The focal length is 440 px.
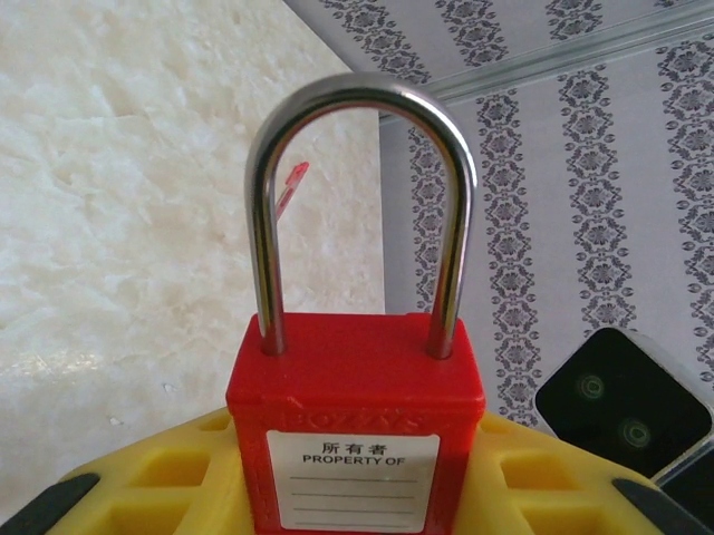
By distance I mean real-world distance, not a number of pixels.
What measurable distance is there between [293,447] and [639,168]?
2.462ft

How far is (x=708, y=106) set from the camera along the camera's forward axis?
614mm

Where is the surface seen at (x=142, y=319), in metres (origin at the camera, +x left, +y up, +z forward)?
(0.171, -0.040, 0.360)

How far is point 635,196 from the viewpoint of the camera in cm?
64.9

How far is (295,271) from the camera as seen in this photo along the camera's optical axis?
21.57 inches

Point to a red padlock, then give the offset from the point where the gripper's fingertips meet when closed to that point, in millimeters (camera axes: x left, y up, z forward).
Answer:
[357,429], offset (0, 9, -25)

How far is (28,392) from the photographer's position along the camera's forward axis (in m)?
0.283

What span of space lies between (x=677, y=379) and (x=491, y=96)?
746 mm

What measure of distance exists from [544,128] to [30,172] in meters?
0.711

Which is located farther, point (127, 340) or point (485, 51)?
point (485, 51)

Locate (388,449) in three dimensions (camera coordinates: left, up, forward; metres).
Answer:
(-0.006, -0.029, 0.071)

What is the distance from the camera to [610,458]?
0.453 feet

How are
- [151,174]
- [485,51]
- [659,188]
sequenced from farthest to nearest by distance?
[485,51] > [659,188] > [151,174]

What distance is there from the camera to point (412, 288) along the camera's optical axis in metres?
0.807

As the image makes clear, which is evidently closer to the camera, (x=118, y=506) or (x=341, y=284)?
(x=118, y=506)

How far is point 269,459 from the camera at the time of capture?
0.073 m

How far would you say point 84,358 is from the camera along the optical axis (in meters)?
0.316

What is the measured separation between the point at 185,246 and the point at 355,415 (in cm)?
37.4
